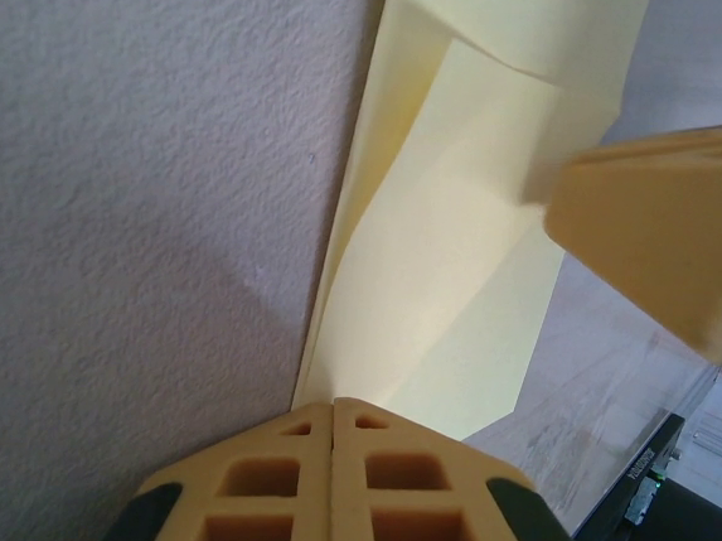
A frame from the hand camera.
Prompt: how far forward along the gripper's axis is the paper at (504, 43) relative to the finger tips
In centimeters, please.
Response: 3

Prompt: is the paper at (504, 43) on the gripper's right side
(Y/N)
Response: Y

